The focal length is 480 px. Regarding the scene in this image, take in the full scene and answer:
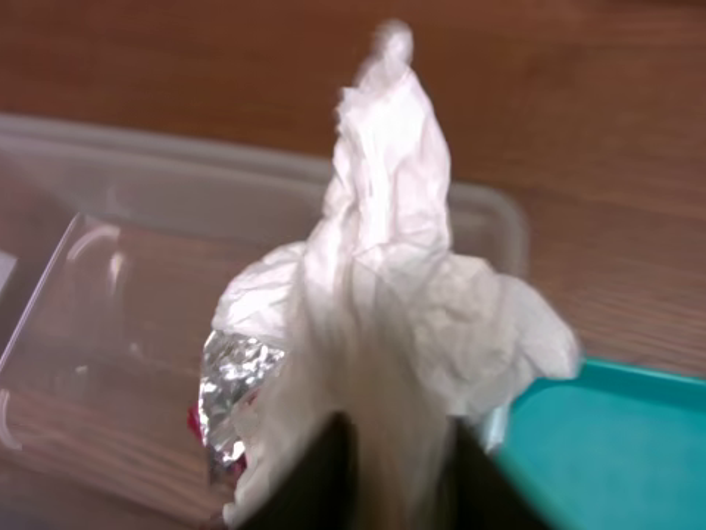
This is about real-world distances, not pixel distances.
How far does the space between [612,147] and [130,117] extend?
0.36 m

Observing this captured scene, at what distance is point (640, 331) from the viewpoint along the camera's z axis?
0.25 metres

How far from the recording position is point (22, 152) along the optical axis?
28.9 centimetres

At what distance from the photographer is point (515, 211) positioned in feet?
0.62

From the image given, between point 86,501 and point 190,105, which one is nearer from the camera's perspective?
point 86,501

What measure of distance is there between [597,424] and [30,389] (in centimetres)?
33.9

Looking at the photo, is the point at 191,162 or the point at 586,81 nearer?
the point at 191,162

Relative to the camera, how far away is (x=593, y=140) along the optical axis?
0.30 m

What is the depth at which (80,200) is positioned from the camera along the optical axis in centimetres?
33.1

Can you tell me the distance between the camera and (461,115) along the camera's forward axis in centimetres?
32.6

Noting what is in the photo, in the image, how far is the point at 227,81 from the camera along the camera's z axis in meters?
0.39

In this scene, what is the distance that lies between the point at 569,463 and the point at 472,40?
291 millimetres

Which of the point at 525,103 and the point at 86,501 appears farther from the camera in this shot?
the point at 525,103

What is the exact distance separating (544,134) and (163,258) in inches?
10.45

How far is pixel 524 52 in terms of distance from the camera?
1.090ft

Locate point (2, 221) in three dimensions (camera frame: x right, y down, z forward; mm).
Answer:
(-215, -27, 315)

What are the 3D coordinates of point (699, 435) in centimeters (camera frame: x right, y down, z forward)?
(17.4, 8.6, 22.2)
